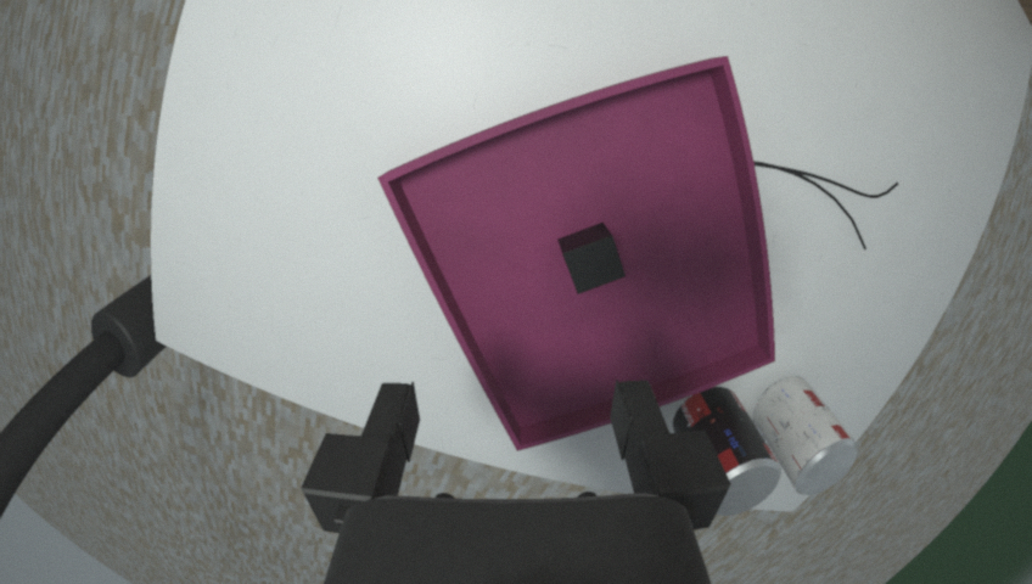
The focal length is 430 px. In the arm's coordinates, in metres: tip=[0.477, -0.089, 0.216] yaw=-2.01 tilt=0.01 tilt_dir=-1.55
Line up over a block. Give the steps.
Block: at (592, 257)
Going straight down, the gripper lands at: (512, 242)
Offset right in the image ~ 0.055 m
Offset up in the image ~ 0.001 m
Image right, in the arm's axes = (cos(yaw), sin(yaw)) = (cos(-2.01), sin(-2.01)) = (-0.425, -0.905)
Image up, in the arm's axes = (-sin(yaw), cos(yaw)) = (0.905, -0.425)
Move = offset right * image right + offset up * image up = 0.055 * (-0.425, -0.905) + 0.001 * (0.905, -0.425) = (-0.022, -0.050) m
Goal = tip + move = (0.477, -0.089) + (-0.022, -0.050) = (0.455, -0.139) m
Length of the move = sqrt((-0.022)**2 + (-0.050)**2) = 0.055 m
Lined up before the move (within 0.02 m)? 0.055 >= 0.02, so no
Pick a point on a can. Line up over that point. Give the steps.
Can: at (732, 447)
Going straight down, the gripper lands at: (512, 242)
Offset right in the image ~ 0.181 m
Offset up in the image ~ -0.148 m
Image right, in the arm's axes = (cos(yaw), sin(yaw)) = (cos(-2.01), sin(-2.01)) = (-0.425, -0.905)
Image up, in the arm's axes = (-sin(yaw), cos(yaw)) = (0.905, -0.425)
Move = offset right * image right + offset up * image up = 0.181 * (-0.425, -0.905) + (-0.148) * (0.905, -0.425) = (-0.211, -0.101) m
Goal = tip + move = (0.477, -0.089) + (-0.211, -0.101) = (0.266, -0.190) m
Length of the move = sqrt((-0.211)**2 + (-0.101)**2) = 0.234 m
Lined up before the move (within 0.02 m)? 0.234 >= 0.02, so no
